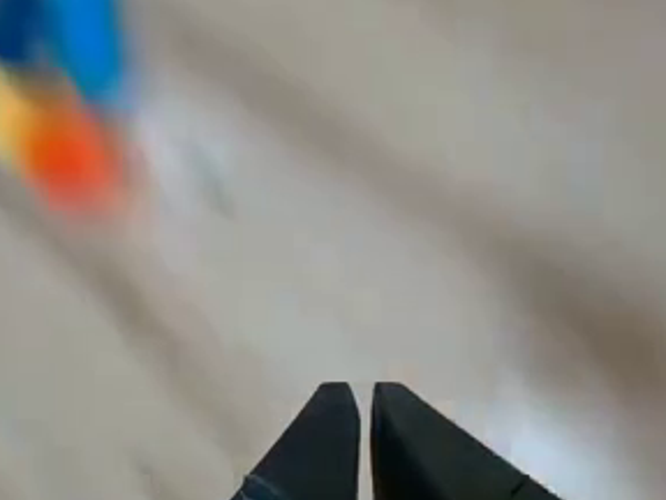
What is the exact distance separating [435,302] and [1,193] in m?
0.225

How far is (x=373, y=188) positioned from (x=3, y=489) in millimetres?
232

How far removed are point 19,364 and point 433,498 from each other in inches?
12.80

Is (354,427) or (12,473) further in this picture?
(12,473)

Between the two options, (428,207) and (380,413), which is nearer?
(380,413)

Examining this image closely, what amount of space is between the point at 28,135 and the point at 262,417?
160 mm

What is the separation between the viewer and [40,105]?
33.0 centimetres

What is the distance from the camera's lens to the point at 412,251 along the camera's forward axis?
0.279 meters

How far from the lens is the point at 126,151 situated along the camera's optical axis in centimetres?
33.5

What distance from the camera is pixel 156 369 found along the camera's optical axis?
1.052ft

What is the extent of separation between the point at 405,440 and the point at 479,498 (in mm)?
15

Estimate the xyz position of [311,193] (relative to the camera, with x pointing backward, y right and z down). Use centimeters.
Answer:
(-29.7, -0.9, -2.2)

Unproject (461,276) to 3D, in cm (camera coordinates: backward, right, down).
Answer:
(-27.1, 4.5, 1.0)

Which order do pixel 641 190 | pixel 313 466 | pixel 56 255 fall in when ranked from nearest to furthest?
pixel 313 466 < pixel 641 190 < pixel 56 255

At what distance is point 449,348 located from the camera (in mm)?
270

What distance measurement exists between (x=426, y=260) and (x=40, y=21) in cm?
20.9

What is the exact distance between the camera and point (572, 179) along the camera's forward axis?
0.848ft

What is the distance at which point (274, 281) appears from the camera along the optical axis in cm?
30.1

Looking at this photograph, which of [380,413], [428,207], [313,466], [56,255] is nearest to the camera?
[313,466]

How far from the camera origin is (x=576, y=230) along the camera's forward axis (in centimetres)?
25.7

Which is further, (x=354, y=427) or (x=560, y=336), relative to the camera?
(x=560, y=336)

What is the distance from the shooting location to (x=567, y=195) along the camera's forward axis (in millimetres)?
259

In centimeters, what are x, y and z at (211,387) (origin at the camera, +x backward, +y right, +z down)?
(-30.9, -5.1, 5.7)
